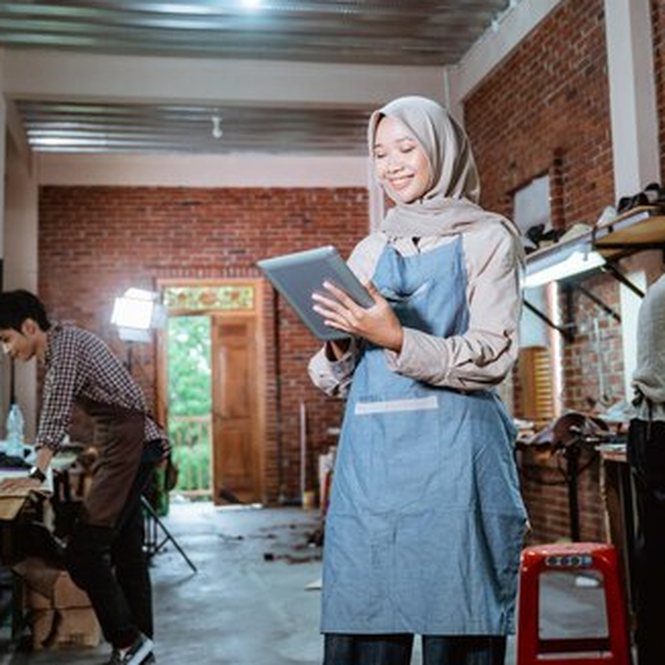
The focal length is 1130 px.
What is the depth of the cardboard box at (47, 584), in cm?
548.4
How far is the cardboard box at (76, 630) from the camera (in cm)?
550.4
